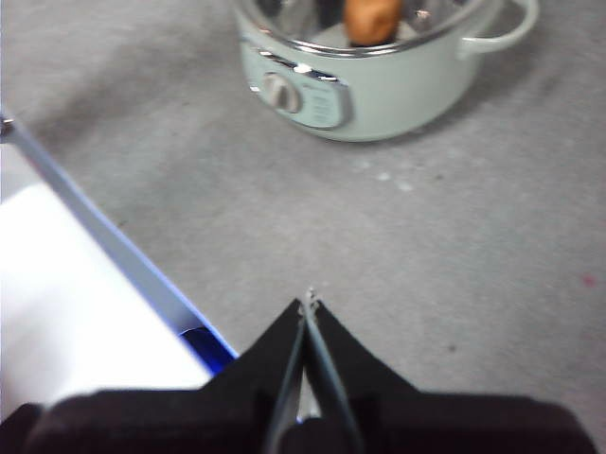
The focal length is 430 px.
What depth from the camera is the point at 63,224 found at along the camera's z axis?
45.3 centimetres

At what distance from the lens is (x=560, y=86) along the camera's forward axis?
44.8cm

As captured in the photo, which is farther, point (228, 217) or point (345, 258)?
point (228, 217)

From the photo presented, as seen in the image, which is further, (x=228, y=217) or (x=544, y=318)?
(x=228, y=217)

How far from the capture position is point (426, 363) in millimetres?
360

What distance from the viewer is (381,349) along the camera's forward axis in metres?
0.369

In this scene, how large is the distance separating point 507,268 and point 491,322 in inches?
2.03

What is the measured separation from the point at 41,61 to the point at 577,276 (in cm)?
66.1

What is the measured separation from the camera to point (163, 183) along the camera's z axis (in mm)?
462

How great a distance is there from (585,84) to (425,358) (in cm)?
33.2

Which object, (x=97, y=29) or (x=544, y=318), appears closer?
(x=544, y=318)

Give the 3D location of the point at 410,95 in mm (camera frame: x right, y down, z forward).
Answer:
(87, -114, 373)

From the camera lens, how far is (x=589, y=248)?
38.1cm

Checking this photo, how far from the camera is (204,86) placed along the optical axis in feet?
1.662

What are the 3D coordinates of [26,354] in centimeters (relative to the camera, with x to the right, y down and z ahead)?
(-26.6, 12.1, 40.1)

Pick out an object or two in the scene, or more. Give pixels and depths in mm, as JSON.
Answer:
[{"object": "pot", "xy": [379, 90], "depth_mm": 359}, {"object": "potato", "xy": [371, 21], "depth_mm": 393}]

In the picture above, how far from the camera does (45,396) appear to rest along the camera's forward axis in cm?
38.4

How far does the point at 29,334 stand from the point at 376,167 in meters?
0.374
